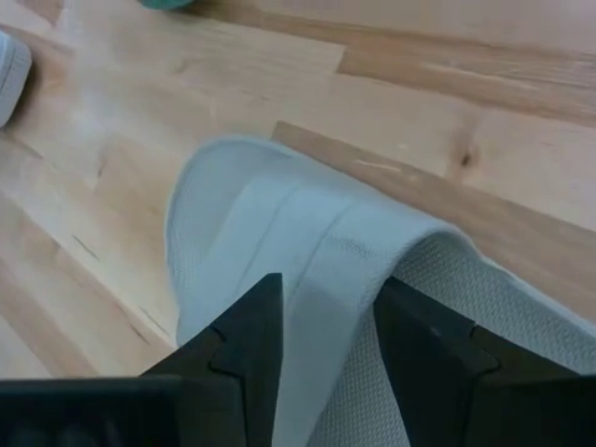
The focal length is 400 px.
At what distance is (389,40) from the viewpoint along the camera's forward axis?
18.2 centimetres

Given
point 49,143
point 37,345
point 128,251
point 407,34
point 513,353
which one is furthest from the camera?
point 49,143

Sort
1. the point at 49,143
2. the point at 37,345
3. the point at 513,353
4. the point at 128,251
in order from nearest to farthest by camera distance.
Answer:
the point at 513,353 → the point at 128,251 → the point at 37,345 → the point at 49,143

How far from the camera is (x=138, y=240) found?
245 millimetres

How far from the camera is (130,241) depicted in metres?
0.248

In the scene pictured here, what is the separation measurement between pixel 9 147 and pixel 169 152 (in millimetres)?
203

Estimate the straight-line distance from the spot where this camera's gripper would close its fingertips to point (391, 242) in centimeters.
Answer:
2.2

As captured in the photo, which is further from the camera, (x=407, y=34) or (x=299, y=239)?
(x=407, y=34)

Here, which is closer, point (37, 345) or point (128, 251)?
point (128, 251)

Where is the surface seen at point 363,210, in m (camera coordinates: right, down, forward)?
(0.021, -0.004, 0.128)

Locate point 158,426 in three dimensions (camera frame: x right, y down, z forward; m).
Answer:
(-0.012, 0.018, 0.035)

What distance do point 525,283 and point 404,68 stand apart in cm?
10.1

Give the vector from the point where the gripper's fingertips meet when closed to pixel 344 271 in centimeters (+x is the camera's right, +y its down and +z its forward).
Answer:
(0.3, -0.3, 1.2)

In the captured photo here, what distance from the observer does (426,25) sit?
17.4 centimetres

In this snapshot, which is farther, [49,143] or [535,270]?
[49,143]

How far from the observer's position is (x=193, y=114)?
238mm

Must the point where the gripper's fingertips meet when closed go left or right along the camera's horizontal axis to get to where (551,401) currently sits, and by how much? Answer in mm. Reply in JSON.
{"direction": "right", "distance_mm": 18}

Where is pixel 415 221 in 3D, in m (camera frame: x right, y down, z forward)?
(0.036, -0.001, 0.123)

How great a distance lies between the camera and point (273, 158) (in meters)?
0.192

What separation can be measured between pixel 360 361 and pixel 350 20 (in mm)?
156

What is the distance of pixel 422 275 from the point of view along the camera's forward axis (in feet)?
0.485

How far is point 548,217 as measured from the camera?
14.1cm

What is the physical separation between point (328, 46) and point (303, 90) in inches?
0.95

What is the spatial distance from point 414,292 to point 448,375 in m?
0.026

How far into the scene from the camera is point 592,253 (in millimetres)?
133

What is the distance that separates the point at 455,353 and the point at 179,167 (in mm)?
203

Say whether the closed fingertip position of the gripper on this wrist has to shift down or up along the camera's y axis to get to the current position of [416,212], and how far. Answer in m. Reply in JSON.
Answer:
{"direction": "up", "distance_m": 0.021}
